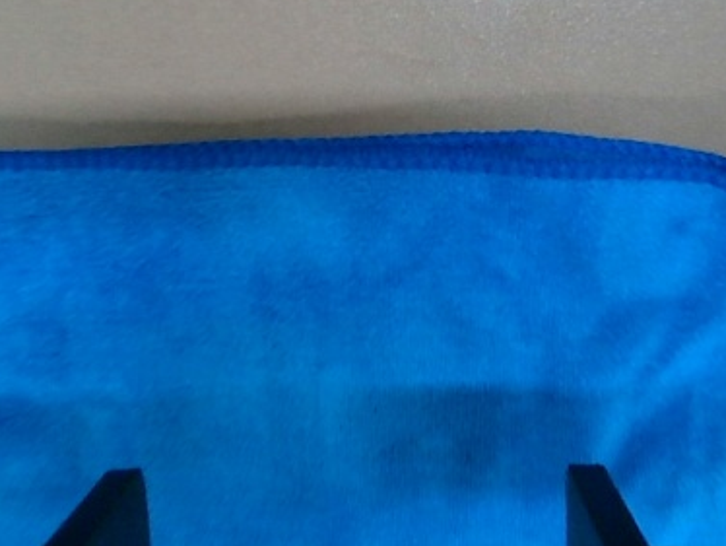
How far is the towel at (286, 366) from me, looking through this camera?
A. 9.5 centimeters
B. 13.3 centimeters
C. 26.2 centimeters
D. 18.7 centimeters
D
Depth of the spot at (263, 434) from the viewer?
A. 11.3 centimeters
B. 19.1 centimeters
B
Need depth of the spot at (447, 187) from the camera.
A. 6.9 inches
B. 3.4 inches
A
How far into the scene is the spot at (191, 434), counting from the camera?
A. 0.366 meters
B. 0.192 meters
B
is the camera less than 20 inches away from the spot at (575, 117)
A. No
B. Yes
B
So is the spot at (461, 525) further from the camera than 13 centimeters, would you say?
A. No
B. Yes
B
